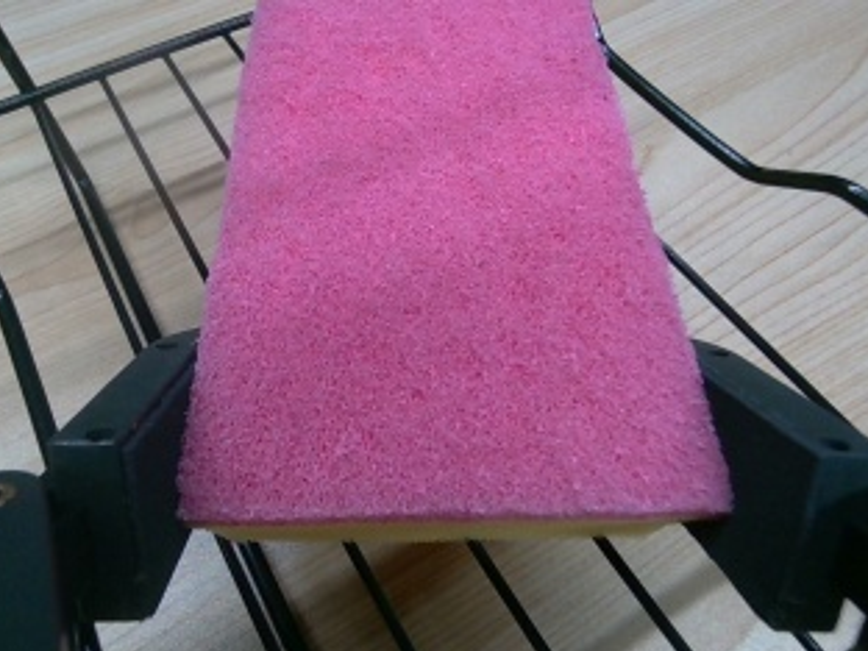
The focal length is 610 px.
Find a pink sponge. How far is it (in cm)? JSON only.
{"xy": [449, 393], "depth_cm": 7.1}
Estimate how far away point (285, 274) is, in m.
0.08
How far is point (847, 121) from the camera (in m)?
0.20
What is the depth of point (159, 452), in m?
0.07
